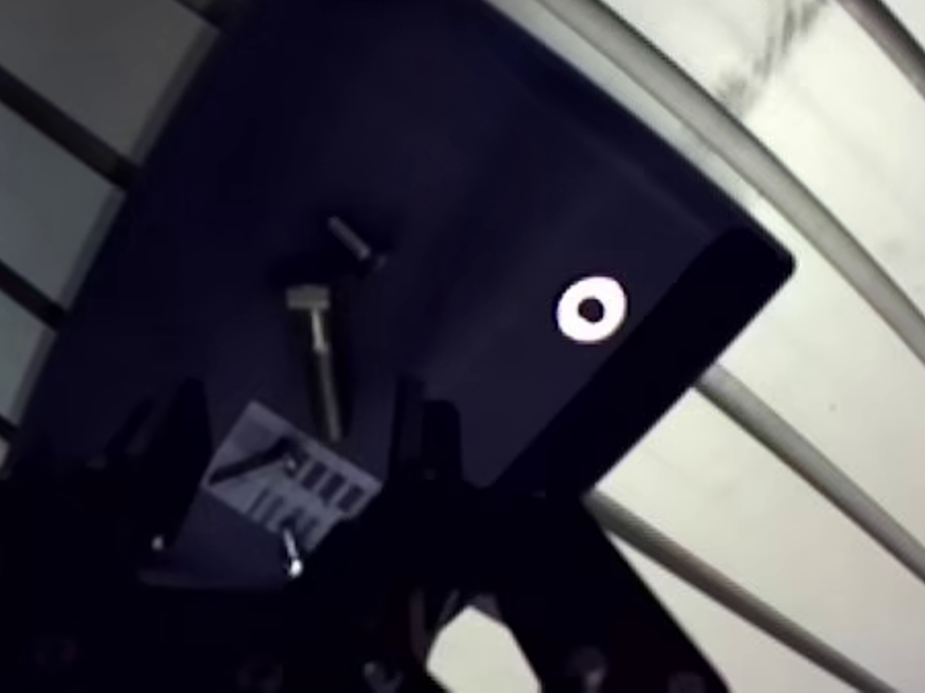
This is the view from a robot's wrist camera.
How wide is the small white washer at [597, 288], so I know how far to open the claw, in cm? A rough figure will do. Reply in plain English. To grasp the small white washer at [597, 288], the gripper must open about 2 centimetres.
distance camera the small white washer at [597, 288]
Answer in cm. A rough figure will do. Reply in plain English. In this image, the depth of the small white washer at [597, 288] is roughly 19 centimetres.
